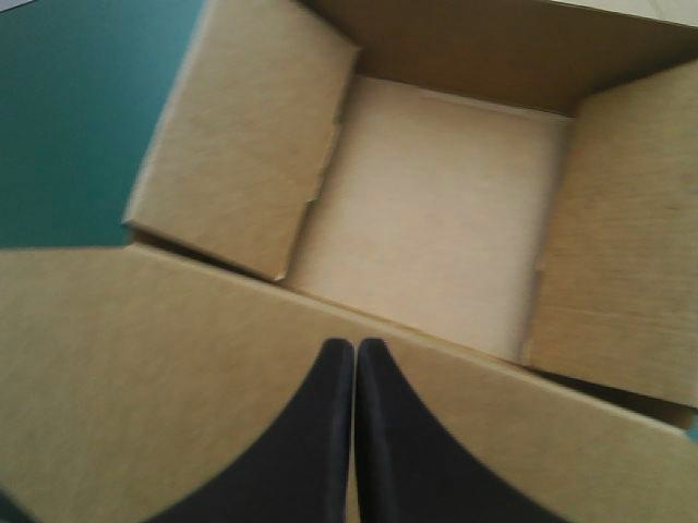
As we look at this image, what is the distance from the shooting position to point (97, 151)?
43.8 cm

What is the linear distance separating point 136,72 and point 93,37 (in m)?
0.06

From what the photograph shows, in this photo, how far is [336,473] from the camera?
71 mm

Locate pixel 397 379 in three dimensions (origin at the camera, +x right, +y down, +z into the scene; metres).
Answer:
(0.009, 0.026, 0.099)

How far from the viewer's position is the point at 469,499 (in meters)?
0.06

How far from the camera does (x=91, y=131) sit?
1.466 ft

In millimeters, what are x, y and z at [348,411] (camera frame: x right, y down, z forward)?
(0, 30, 94)

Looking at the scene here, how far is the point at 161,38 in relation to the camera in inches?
18.73

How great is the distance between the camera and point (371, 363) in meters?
0.10

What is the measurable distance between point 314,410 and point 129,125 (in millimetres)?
415

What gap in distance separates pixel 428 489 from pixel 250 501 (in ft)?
0.07

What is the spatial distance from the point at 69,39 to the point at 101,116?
0.10 meters

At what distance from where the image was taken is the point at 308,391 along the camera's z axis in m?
0.09

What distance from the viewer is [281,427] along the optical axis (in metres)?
0.08

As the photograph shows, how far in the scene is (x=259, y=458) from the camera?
74 mm

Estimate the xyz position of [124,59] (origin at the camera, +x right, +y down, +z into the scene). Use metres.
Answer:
(-0.194, -0.155, 0.474)
